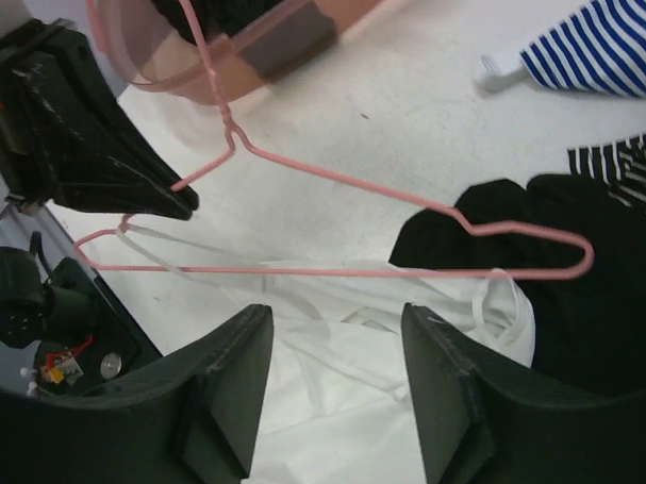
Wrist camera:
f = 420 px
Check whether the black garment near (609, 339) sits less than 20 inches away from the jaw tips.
Yes
